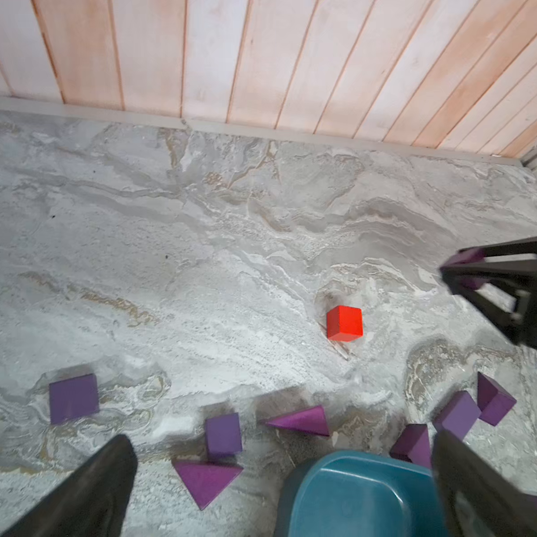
Question: Could you check if the purple cube at (x=458, y=416) is to the left or right of the purple brick at (x=73, y=394) in this image?
Answer: right

Question: The purple cube at (x=458, y=416) stays put; to reach it, must the purple brick at (x=73, y=394) move farther from the camera or closer to it?
Answer: farther

